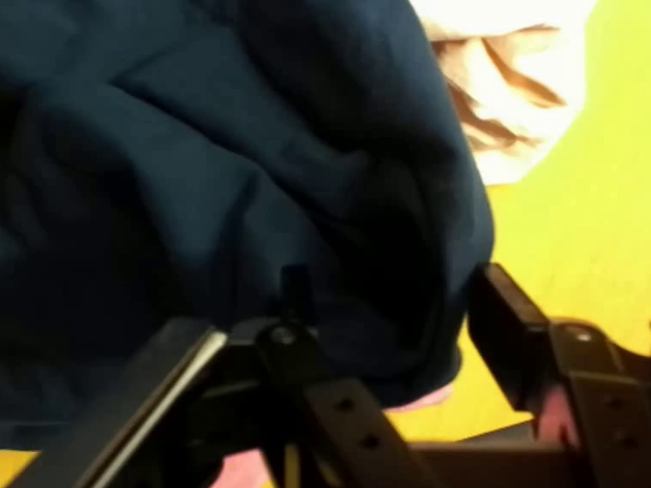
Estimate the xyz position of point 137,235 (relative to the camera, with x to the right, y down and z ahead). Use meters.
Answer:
(-0.071, -0.003, 0.233)

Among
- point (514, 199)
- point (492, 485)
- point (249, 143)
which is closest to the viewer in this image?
point (492, 485)

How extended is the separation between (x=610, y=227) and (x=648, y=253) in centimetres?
5.5

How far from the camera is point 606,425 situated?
9.1cm

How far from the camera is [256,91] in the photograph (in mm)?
224

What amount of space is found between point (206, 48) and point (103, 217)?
74mm

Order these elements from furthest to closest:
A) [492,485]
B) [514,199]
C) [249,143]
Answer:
1. [514,199]
2. [249,143]
3. [492,485]

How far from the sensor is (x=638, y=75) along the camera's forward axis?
388 millimetres

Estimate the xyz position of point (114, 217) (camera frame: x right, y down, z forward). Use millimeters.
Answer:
(-80, -10, 232)

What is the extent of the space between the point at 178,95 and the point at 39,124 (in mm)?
51

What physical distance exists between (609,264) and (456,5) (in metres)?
0.279

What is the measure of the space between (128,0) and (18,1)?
0.038 m

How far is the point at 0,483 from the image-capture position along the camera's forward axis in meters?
0.345

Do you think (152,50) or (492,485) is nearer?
(492,485)

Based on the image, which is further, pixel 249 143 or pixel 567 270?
pixel 567 270

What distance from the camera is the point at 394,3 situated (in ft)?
0.590

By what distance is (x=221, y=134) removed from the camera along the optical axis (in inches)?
8.56

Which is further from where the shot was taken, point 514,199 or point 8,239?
point 514,199

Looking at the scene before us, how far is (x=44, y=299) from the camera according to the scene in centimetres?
24.8

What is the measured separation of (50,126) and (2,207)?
4.9 cm

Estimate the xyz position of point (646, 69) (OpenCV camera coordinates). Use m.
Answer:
(0.192, -0.105, 0.389)

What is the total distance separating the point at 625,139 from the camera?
16.16 inches

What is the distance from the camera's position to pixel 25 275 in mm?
245
